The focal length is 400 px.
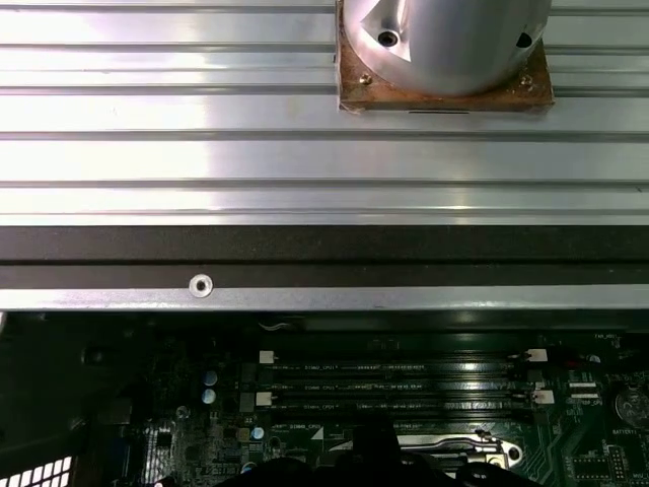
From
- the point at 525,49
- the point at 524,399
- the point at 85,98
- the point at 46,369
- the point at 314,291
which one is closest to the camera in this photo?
the point at 314,291

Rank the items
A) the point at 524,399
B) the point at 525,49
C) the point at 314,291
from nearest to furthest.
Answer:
the point at 314,291
the point at 524,399
the point at 525,49

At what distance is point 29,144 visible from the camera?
11.26 inches

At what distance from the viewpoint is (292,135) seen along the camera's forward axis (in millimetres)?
291

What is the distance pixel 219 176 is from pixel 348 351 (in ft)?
0.494

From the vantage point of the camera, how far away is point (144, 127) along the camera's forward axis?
292 millimetres

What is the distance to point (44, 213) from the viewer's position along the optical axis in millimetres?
271

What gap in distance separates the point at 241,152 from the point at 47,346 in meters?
0.197

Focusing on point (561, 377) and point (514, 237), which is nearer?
point (514, 237)

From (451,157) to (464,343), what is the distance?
0.442 ft

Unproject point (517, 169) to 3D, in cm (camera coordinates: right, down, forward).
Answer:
(13.8, -5.6, 28.6)

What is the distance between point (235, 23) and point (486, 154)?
22.5cm

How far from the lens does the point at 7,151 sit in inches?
11.19

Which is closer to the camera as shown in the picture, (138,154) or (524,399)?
(524,399)

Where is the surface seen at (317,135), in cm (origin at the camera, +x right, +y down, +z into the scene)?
(-0.5, -8.2, 29.1)

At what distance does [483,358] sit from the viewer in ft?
0.728

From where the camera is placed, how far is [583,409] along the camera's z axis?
0.217m

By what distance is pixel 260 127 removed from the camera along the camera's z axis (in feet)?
0.961

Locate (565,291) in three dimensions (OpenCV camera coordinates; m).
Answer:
(0.052, 0.009, 0.085)

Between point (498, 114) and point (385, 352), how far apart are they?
7.82 inches

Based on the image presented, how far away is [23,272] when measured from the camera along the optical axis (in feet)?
0.278

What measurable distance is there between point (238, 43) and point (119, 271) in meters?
0.288

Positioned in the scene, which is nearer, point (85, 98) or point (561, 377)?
point (561, 377)
